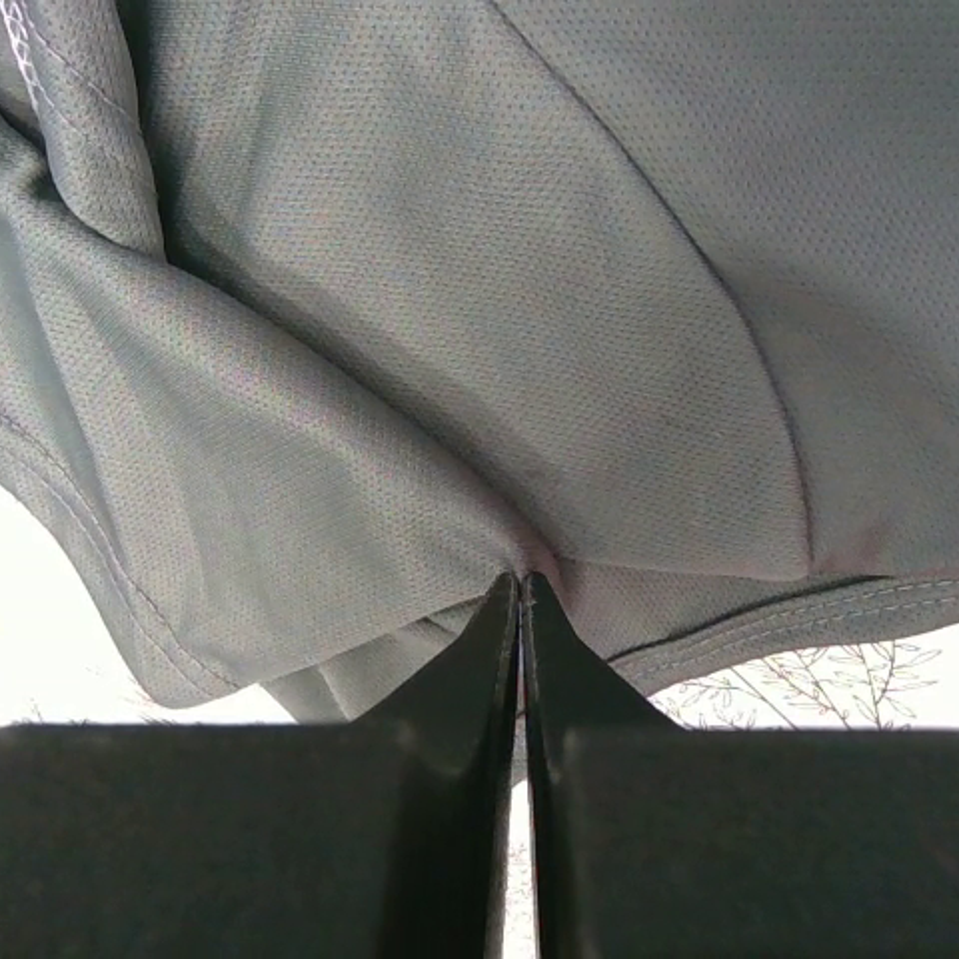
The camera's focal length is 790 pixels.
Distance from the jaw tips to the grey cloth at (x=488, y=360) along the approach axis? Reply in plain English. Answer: Along where the gripper points, the separation between its tips and the grey cloth at (x=488, y=360) is 26 mm.
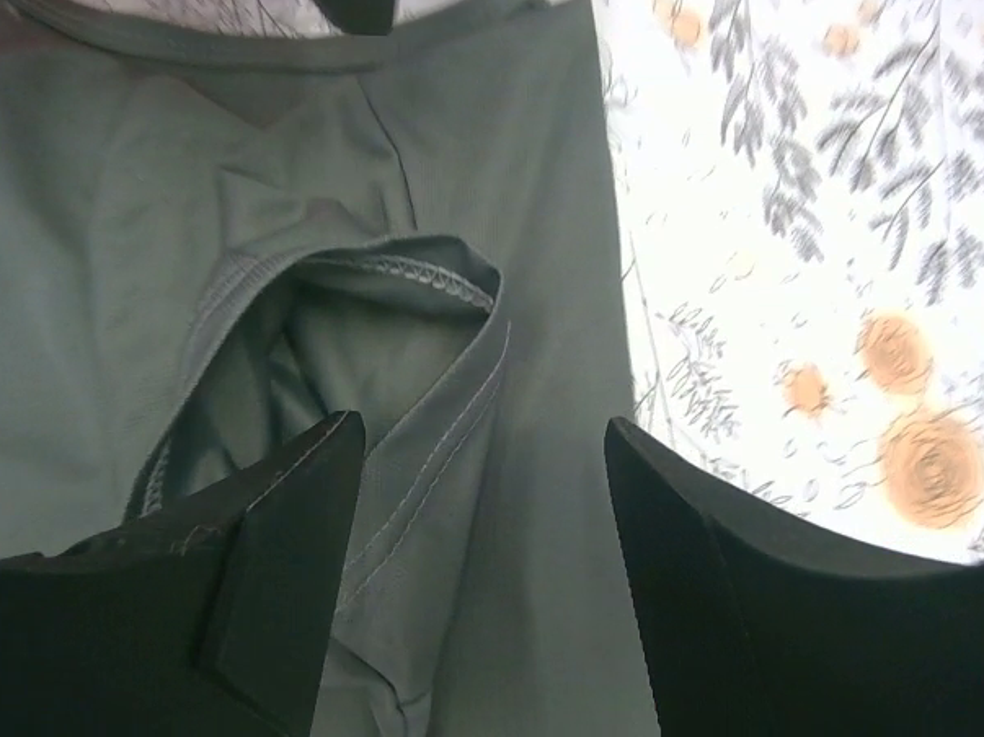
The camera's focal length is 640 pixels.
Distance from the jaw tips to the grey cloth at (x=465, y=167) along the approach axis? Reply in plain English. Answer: Along where the gripper points, the separation between its tips and the grey cloth at (x=465, y=167) is 88 mm.
